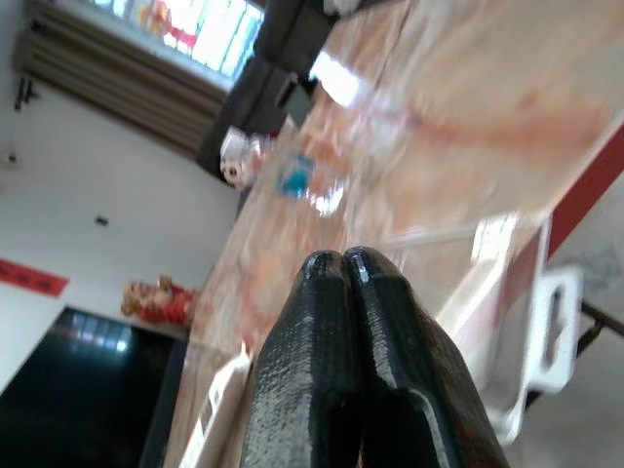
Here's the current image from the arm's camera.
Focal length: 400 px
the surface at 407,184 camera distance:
32 cm
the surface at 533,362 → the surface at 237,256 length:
75 cm
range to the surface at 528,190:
21 cm
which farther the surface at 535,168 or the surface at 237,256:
The surface at 237,256
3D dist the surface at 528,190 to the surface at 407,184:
12 cm
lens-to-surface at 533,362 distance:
17 cm
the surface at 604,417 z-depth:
80 cm
